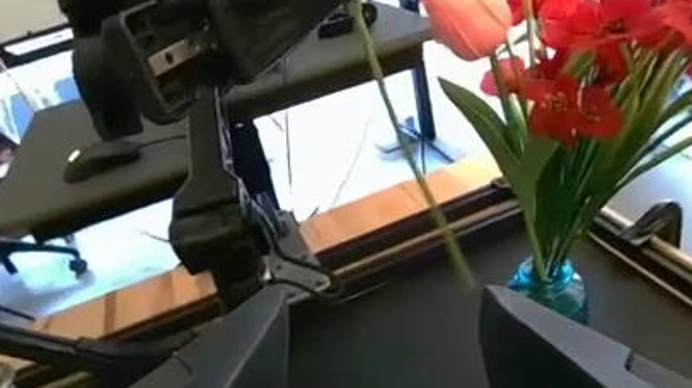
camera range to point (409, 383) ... 18.7 in
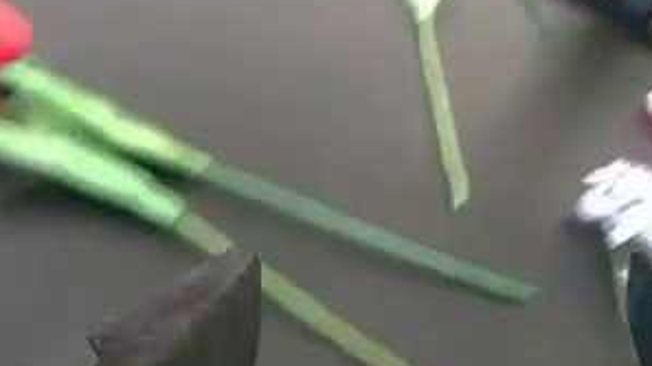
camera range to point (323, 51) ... 18.4 in
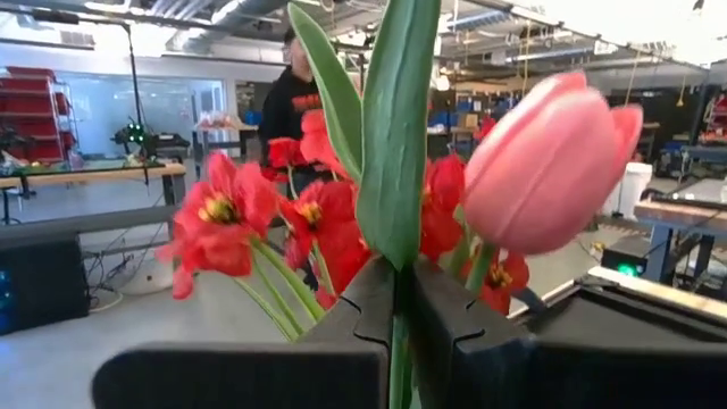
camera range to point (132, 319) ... 91.5 in
